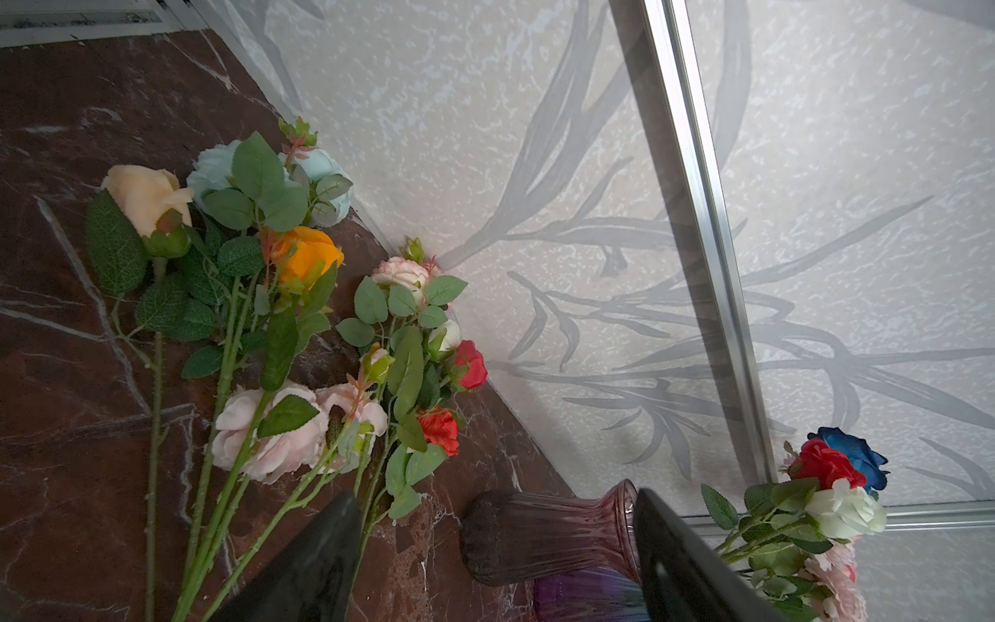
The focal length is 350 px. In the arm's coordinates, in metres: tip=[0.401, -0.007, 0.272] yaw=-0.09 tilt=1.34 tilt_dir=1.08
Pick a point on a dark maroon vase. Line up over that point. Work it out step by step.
Dark maroon vase: at (530, 536)
Going straight down, the gripper lands at: (102, 557)
Error right in the image ≈ 0.345 m
Error up in the image ≈ 0.030 m
Image right, in the arm's axes = (cos(yaw), sin(yaw)) = (cos(-0.09), sin(-0.09)) = (0.996, -0.090)
Image up, in the arm's axes = (-sin(yaw), cos(yaw)) = (0.090, 0.996)
Move = error right × image right + error up × image up = 0.345 × (0.996, -0.090) + 0.030 × (0.090, 0.996) = (0.346, -0.001) m
Target = tip + move = (0.401, -0.007) + (0.346, -0.001) = (0.747, -0.008) m
Distance to move = √(0.346² + (-0.001)²) = 0.346 m
Already lined up (within 0.02 m)? 0.346 ≥ 0.02, so no
